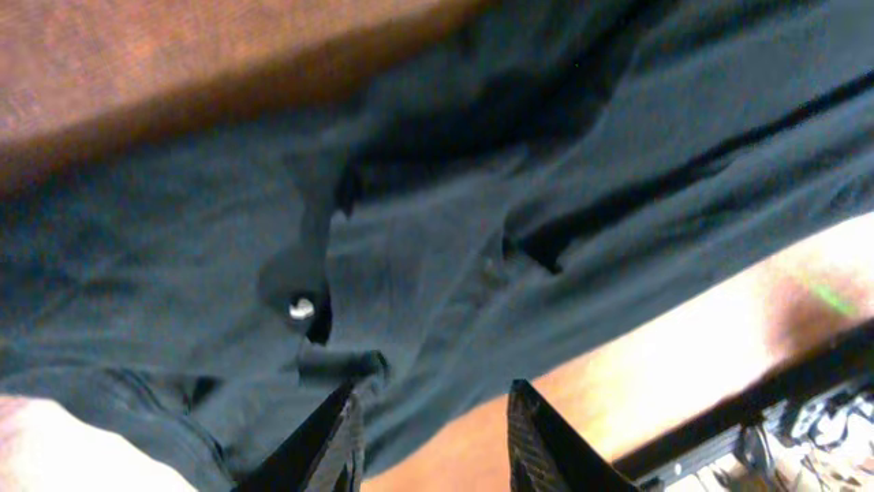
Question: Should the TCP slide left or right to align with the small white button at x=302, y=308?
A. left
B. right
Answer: A

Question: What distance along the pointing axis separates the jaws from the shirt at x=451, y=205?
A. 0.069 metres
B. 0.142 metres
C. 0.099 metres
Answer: A

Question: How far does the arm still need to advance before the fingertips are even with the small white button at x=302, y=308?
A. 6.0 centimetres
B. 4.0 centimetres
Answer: A

